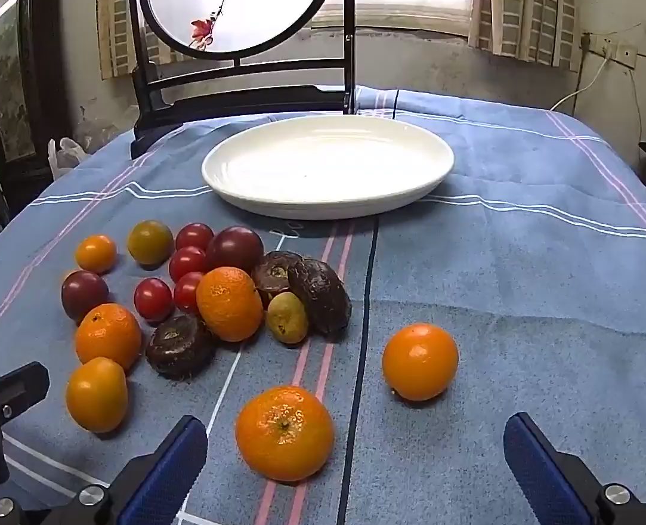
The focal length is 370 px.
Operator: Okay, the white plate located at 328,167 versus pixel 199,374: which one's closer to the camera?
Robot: Pixel 199,374.
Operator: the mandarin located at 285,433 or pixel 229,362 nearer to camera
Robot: The mandarin located at 285,433.
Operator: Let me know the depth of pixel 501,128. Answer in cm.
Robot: 53.7 centimetres.
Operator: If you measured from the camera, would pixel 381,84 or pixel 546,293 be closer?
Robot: Pixel 546,293.
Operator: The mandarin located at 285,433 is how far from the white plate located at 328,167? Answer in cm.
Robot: 31.2 centimetres.
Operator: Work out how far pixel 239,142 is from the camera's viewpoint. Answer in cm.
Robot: 42.4 centimetres.
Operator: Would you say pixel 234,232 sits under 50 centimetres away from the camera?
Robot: Yes.
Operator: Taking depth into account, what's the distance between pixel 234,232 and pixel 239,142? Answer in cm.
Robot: 22.0 centimetres.
